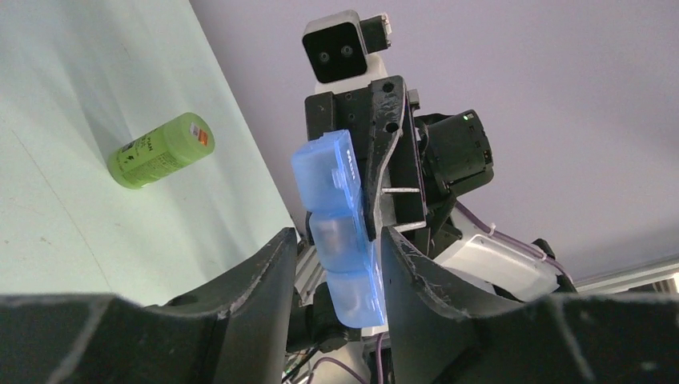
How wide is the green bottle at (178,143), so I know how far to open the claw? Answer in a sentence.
The span of the green bottle at (178,143) from edge to edge is 47 mm.
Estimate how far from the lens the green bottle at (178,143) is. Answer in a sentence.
The distance between the lens and the green bottle at (178,143) is 348 mm.
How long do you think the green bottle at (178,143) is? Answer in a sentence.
Taking its longest dimension, the green bottle at (178,143) measures about 117 mm.
